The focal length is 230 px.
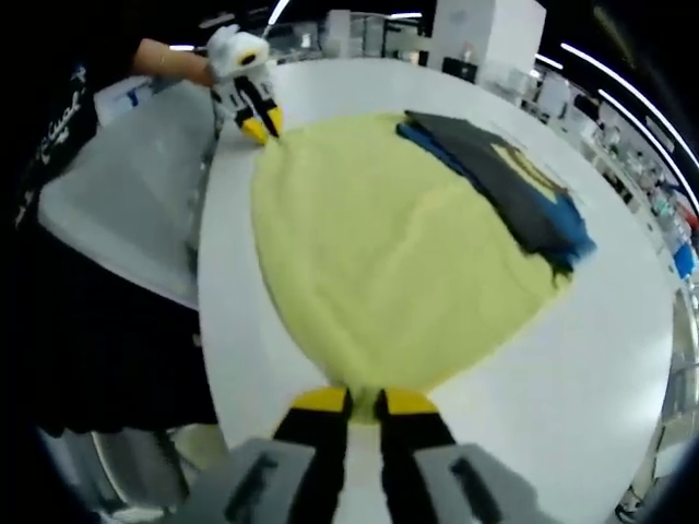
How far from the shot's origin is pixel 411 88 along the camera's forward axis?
1.545 ft

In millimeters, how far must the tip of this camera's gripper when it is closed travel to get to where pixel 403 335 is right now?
28

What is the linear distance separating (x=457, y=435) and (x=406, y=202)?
7.38 inches

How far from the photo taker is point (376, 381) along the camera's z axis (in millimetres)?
121

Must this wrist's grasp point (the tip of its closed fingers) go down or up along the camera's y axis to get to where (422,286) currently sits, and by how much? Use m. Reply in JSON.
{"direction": "up", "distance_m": 0.051}

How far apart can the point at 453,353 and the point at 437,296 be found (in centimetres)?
4.1

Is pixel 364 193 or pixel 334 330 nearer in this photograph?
pixel 334 330

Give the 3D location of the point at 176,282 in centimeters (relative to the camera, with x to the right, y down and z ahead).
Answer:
(-14.9, 0.2, 14.2)

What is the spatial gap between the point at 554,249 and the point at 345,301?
211mm

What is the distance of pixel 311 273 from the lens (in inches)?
6.16

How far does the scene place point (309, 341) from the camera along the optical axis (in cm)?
13.3

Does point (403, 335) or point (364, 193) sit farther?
point (364, 193)

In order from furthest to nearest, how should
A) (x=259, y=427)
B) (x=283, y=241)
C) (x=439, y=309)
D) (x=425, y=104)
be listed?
1. (x=425, y=104)
2. (x=283, y=241)
3. (x=439, y=309)
4. (x=259, y=427)

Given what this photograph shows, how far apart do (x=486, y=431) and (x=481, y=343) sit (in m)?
0.061

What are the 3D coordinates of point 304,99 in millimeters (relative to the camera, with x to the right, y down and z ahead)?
(-122, -393, 375)

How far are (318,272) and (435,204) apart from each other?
125mm

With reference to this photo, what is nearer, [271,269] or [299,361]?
[299,361]

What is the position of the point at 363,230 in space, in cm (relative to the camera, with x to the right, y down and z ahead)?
(0.3, -3.9, 17.8)

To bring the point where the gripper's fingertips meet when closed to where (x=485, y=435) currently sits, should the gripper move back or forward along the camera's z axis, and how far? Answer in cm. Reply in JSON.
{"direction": "back", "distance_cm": 2.4}

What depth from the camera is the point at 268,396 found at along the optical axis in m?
0.115

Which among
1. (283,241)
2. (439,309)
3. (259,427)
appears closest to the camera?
(259,427)

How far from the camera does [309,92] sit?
16.29 inches

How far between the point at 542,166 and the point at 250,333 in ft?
1.711

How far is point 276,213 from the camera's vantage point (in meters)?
0.186

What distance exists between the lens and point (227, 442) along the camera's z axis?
9.5cm

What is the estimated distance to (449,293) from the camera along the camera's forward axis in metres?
0.152

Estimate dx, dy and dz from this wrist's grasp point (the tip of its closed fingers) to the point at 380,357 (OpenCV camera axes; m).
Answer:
(0.001, -0.010, 0.001)
